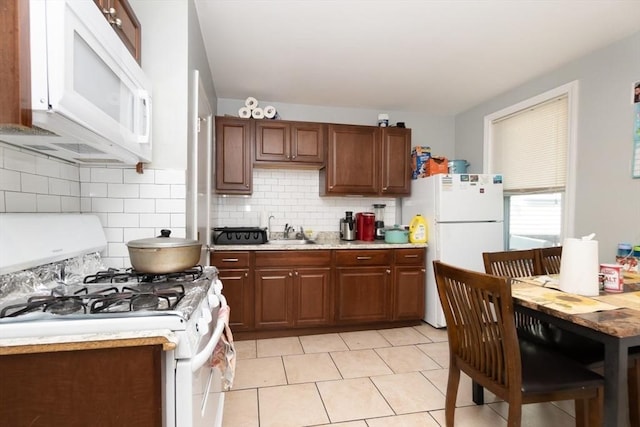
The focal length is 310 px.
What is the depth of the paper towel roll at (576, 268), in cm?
147.4
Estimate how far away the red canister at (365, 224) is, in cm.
343.6
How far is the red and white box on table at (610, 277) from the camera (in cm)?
156.2
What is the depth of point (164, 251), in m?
1.340
